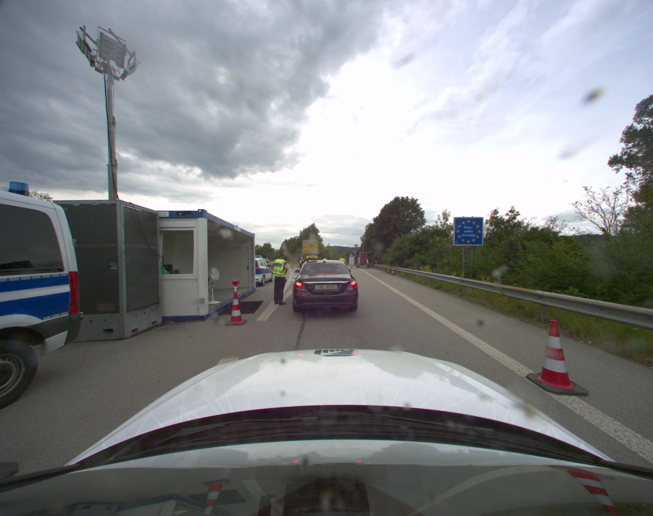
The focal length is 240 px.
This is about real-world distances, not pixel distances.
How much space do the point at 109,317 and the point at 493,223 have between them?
16586 mm

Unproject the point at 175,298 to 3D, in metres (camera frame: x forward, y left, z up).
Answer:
(6.18, 3.93, -1.04)

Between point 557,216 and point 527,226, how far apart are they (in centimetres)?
132

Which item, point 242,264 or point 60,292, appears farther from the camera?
point 242,264

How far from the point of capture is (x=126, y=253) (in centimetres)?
494

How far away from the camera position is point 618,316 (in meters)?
4.06

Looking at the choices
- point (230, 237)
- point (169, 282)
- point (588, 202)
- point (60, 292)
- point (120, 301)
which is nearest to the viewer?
point (60, 292)

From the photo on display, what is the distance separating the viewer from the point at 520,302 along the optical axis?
6644 millimetres

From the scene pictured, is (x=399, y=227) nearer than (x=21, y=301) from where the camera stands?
No

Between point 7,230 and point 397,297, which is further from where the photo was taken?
point 397,297

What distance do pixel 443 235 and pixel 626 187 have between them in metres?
15.5

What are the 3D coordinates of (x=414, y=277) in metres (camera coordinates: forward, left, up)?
(17.08, -5.81, -1.41)

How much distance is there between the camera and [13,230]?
2777 millimetres

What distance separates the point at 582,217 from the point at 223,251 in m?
15.5

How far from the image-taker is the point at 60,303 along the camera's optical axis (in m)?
3.12

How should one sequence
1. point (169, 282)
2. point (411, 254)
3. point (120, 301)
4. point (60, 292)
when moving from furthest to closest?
point (411, 254)
point (169, 282)
point (120, 301)
point (60, 292)

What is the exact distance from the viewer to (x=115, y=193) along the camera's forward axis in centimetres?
535

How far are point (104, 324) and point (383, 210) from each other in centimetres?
3980

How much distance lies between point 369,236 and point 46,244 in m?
59.0

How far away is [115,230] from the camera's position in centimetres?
479

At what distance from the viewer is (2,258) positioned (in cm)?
266

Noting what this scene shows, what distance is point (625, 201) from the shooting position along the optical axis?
7.85m

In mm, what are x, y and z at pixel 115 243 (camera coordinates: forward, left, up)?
(4814, 4252, 254)
